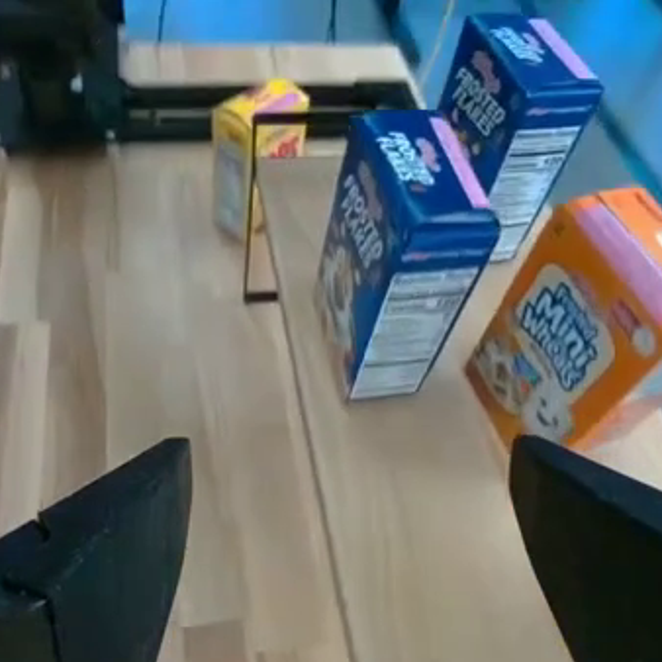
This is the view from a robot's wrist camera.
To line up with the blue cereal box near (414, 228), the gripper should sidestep right.
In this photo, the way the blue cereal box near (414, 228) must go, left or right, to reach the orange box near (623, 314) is right.
